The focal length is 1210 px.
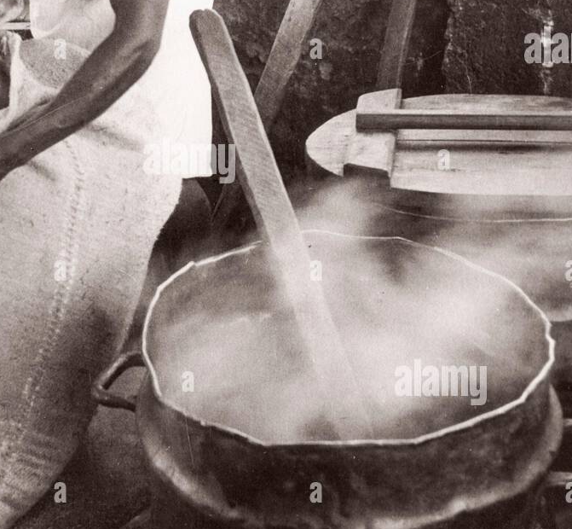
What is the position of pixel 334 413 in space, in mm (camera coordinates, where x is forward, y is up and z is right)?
(2355, -284, 92)

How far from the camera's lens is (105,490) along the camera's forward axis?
3037mm

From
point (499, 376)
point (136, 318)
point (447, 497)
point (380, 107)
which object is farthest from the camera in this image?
point (136, 318)

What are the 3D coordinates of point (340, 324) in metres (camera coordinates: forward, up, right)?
(2.65, -0.13, 0.12)

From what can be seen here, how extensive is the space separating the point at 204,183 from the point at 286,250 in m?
1.92

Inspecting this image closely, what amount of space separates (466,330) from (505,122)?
605 mm

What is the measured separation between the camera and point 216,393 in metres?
2.56

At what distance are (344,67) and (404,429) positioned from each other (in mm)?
1597

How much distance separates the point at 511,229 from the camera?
2537 mm

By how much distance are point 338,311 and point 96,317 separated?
0.62 meters

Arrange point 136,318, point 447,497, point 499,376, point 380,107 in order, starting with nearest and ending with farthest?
point 447,497 → point 499,376 → point 380,107 → point 136,318

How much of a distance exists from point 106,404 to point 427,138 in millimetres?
987

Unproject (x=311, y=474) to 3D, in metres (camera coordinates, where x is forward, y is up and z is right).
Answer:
(1.93, -0.33, 0.04)

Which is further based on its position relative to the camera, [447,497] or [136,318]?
[136,318]

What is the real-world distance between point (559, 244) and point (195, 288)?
2.47 ft

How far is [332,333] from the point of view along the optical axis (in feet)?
7.57

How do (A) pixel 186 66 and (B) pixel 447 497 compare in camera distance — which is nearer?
(B) pixel 447 497

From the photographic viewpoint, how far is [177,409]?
2.05 metres

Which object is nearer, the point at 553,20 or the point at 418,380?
the point at 418,380

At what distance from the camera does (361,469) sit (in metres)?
1.91

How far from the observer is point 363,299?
2613 millimetres

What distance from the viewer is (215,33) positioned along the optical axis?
2.24 metres

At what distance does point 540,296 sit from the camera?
2.58m
